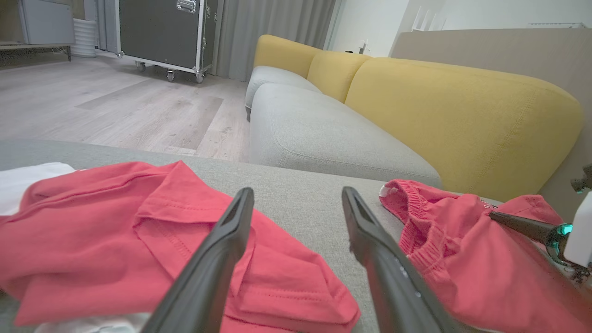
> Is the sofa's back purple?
No, it's yellow.
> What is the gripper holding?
The gripper's fingers are open and hold nothing between them.
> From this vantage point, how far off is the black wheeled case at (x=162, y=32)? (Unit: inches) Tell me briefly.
76.5 in or so.
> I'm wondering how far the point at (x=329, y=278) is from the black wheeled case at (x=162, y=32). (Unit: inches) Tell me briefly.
approx 99.9 in
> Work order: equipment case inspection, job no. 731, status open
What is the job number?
Job no. 731
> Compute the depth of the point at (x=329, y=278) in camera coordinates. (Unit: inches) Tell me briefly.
6.5 in from the camera.
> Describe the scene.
Red garments lie on a grey surface in front of a robot gripper, with another gripper reaching in from the right. Behind them are a grey and yellow sofa and a light wooden floor. A black wheeled case stands near grey curtains in the background.
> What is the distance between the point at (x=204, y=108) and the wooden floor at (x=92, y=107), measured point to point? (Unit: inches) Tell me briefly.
I'd say 26.7 in.
